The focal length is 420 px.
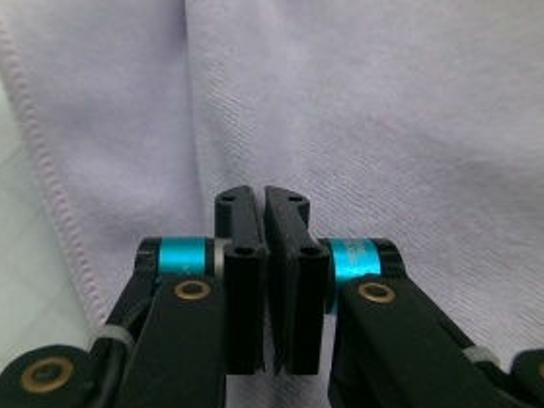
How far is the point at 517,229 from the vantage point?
0.12m

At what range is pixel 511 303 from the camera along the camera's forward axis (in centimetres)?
10.9

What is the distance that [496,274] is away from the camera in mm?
114

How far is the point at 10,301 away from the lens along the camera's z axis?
11.7 centimetres

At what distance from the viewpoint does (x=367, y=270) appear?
0.271ft

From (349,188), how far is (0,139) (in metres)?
0.12

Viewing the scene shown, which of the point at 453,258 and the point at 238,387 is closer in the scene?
the point at 238,387

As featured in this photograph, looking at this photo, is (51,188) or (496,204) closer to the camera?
(51,188)

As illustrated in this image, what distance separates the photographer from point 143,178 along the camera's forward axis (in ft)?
0.39

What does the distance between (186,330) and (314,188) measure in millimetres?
76

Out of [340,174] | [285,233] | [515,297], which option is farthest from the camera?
[340,174]

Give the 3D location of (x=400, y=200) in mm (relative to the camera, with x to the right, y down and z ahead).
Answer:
(36, -1, 126)

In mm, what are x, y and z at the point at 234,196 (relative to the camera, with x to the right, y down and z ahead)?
(-9, -2, 99)

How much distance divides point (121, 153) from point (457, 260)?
96mm

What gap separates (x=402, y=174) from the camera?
0.13 m

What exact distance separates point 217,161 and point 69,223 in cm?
4.4

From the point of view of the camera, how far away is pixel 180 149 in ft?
0.43

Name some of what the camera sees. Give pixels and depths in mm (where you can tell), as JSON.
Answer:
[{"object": "towel", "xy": [388, 114]}, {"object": "stitched hem", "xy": [51, 192], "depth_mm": 101}]
